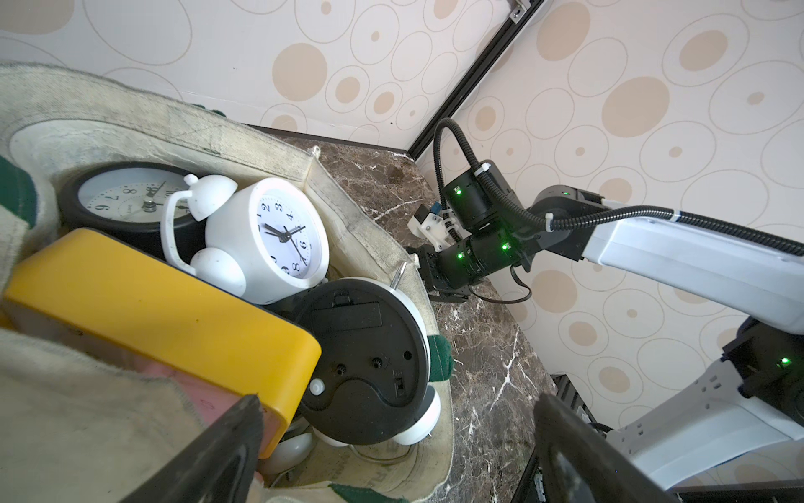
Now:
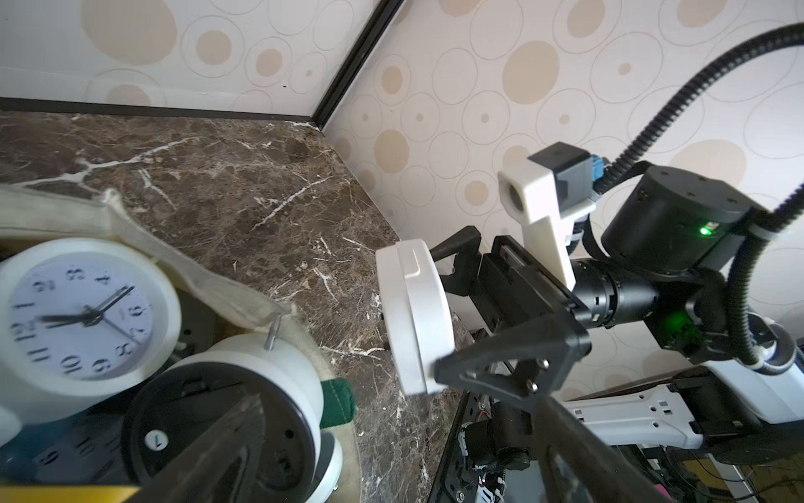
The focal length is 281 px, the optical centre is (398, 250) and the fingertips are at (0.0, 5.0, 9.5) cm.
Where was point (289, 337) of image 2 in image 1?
[406, 288]
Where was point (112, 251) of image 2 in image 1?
[299, 196]
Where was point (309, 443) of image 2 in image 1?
[424, 365]
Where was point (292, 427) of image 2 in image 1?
[411, 347]
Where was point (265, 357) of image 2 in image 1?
[393, 290]
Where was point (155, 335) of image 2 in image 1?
[312, 265]
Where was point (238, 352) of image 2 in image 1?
[375, 281]
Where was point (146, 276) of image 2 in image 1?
[312, 221]
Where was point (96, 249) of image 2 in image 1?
[292, 192]
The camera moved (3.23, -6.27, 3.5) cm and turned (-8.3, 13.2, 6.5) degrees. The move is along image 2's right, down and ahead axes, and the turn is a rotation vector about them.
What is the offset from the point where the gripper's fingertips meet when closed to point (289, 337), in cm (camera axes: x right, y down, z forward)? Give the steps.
Same point in image 1: (406, 288)
Lens distortion: small
With the camera's turn undone = (406, 288) rotated by (8.3, -13.2, -6.5) degrees = (343, 250)
Shift in y = 250 - 337 = -87 px
Pixels from centre = 250 - 250 = 0 px
Depth = (focal length · move down - pixels from centre · move ahead) / shift = (281 · (-6.27) - 0 · 3.5) / (-87) = (-1761.87 - 0) / (-87) = -1761.87 / (-87) = 20.3 cm
Right of the camera ≈ -7.8 cm
Down from the camera ≈ 5.8 cm
From the fingertips = (right, down, depth) - fingertips = (-7.8, 5.8, 20.3) - (0.0, 5.0, 9.5) = (-7.8, 0.8, 10.8) cm
Is that point where the fingertips would close? no
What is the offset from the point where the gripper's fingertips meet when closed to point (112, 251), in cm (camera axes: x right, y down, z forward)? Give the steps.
Same point in image 1: (299, 196)
Lens distortion: small
With the camera's turn undone = (299, 196) rotated by (8.3, -13.2, -6.5) degrees = (203, 160)
Shift in x = 203 - 112 = 91 px
Pixels from centre = 203 - 398 = -195 px
Depth = (focal length · move right - pixels from centre · move ahead) / shift = (281 · 3.23 - (-195) · 3.5) / 91 = (907.63 - (-682.5)) / 91 = 1590.13 / 91 = 17.5 cm
Right of the camera = (x - centre x) · depth / focal length = (112 - 398) · 17.5 / 281 = -17.8 cm
Down from the camera = (y - centre y) · depth / focal length = (251 - 250) · 17.5 / 281 = 0.1 cm
From the fingertips = (right, down, depth) - fingertips = (-17.8, 0.1, 17.5) - (0.0, 5.0, 9.5) = (-17.8, -4.9, 8.0) cm
Is that point where the fingertips would close? no
